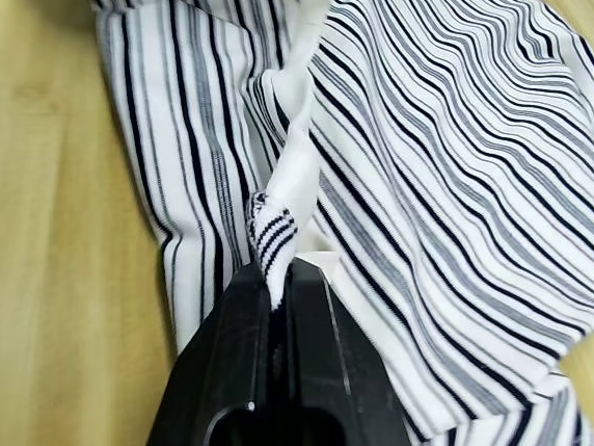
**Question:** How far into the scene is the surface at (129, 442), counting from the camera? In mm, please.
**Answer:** 93 millimeters.

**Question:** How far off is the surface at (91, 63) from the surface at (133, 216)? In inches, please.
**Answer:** 3.1 inches.

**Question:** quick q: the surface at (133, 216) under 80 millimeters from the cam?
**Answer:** No.

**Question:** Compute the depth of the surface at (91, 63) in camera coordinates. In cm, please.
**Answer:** 14.6 centimeters.

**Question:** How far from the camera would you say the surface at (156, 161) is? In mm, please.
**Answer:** 129 millimeters.

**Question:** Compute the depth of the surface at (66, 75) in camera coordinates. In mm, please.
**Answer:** 141 millimeters.

